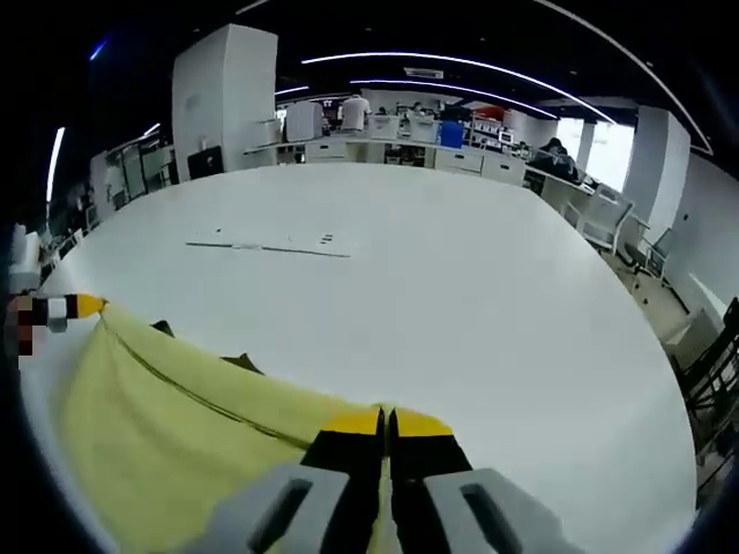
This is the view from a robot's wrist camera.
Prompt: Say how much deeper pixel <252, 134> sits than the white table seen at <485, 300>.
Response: 65.8 inches.

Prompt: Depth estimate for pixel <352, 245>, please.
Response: 10.9 inches.

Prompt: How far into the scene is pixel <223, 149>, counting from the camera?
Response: 71.6 inches.

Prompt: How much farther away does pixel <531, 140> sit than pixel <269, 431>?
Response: 152.0 inches.

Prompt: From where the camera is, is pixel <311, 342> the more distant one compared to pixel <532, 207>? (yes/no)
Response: No.

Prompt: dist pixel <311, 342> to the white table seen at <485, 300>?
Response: 6.1 inches.

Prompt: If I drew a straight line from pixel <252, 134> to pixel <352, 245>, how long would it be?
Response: 104.4 inches.

